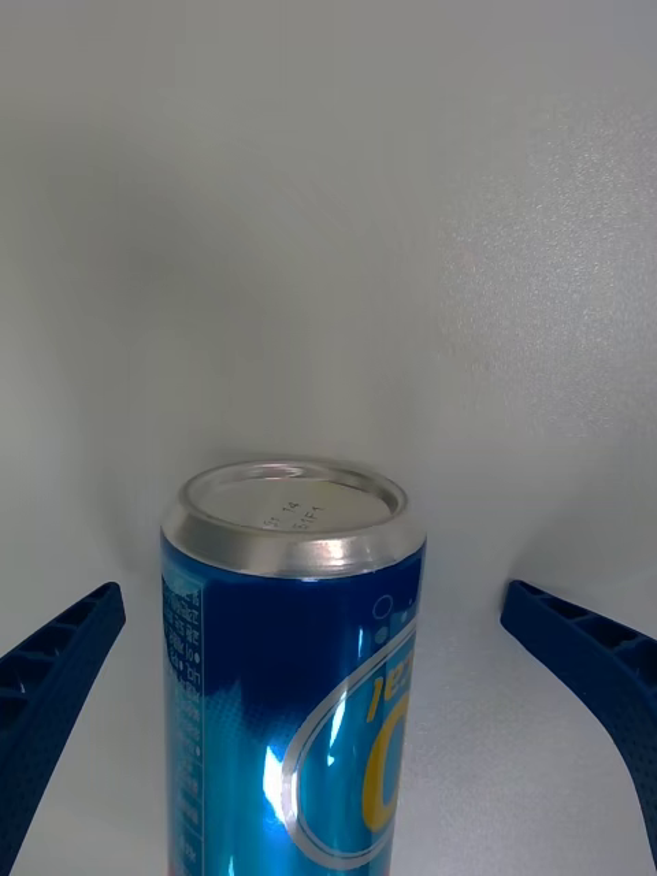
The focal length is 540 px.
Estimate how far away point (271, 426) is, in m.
0.13
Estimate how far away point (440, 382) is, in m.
0.12
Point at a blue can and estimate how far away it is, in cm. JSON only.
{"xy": [294, 670], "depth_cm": 8.9}
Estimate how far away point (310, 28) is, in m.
0.11
